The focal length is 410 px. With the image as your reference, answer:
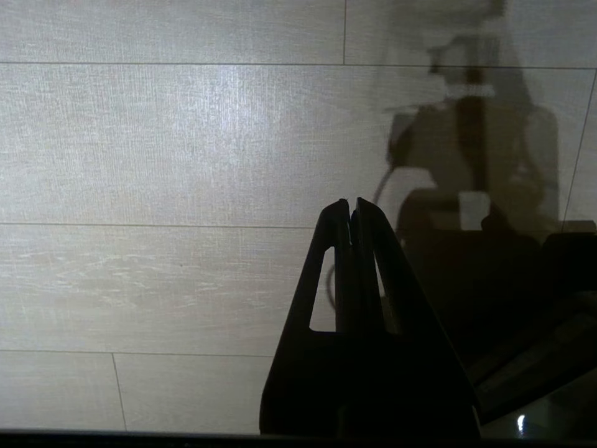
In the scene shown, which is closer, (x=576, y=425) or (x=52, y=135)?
(x=576, y=425)

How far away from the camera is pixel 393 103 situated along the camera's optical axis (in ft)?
1.536

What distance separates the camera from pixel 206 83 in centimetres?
47.4

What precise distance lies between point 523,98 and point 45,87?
0.556 meters

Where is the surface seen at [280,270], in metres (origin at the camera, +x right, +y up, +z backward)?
(-0.024, -0.061, -0.541)

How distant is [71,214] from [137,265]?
0.341ft

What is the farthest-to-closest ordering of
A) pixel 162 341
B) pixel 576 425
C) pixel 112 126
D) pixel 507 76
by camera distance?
1. pixel 162 341
2. pixel 112 126
3. pixel 507 76
4. pixel 576 425

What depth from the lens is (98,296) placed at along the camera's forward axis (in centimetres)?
57.2

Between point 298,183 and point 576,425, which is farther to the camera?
point 298,183

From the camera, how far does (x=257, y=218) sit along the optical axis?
0.521 meters

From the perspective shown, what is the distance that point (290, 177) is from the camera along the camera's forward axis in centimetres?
50.2

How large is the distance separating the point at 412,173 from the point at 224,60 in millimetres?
256

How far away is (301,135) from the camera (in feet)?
1.595

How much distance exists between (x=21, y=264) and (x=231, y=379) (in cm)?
33.1

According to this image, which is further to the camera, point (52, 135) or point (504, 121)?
point (52, 135)

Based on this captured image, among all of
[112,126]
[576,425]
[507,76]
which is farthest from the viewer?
[112,126]

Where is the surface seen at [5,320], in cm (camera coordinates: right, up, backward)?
(-42.1, -13.8, -59.6)

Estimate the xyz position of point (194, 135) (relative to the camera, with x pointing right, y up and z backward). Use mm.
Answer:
(-124, 106, -493)

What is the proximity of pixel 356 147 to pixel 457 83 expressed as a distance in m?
0.134

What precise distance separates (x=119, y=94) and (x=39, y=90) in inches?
3.73

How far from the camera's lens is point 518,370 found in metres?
0.333

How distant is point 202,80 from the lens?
0.473 m

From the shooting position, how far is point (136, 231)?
0.536 m
